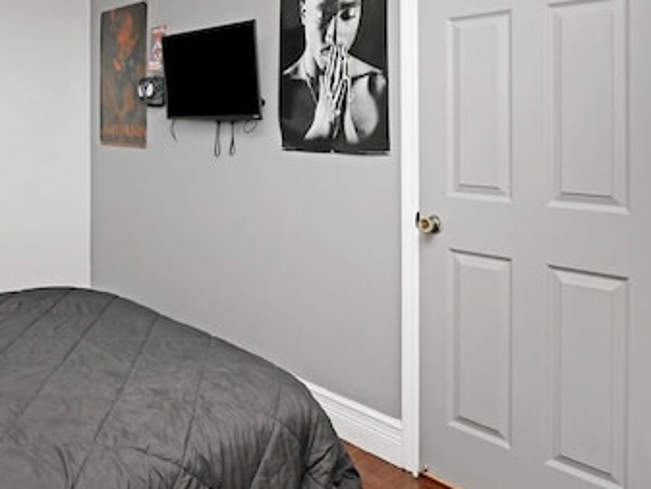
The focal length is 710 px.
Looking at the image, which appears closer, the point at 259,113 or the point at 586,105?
the point at 586,105

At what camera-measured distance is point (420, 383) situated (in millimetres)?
2731

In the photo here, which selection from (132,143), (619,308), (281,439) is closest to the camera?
(281,439)

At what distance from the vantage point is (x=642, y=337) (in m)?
2.15

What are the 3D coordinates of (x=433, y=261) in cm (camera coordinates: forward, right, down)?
(266, 38, 6)

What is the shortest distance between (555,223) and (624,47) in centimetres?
54

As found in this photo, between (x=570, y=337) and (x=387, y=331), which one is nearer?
(x=570, y=337)

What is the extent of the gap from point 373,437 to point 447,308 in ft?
2.10

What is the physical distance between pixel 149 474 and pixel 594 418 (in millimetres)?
1473

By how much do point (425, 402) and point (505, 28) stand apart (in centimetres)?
133

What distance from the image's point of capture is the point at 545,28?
2.29 meters

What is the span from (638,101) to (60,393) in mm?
1712

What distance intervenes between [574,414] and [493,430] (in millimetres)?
310

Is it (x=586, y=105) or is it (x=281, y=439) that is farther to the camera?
(x=586, y=105)

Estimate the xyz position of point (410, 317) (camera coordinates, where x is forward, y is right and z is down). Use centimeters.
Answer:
(272, 30, 27)

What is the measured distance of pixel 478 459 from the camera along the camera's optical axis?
257 cm

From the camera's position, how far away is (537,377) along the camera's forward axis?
2.40 metres

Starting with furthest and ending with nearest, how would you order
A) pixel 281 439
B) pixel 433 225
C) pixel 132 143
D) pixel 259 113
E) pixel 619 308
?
pixel 132 143, pixel 259 113, pixel 433 225, pixel 619 308, pixel 281 439

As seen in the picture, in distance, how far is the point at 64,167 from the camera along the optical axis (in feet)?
14.8

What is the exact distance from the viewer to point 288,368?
3.29 m

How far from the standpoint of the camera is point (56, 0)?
4.39 m

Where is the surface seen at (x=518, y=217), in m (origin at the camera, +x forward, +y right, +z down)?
(2.40, 0.61, -0.09)

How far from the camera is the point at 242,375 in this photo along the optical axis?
5.70 feet
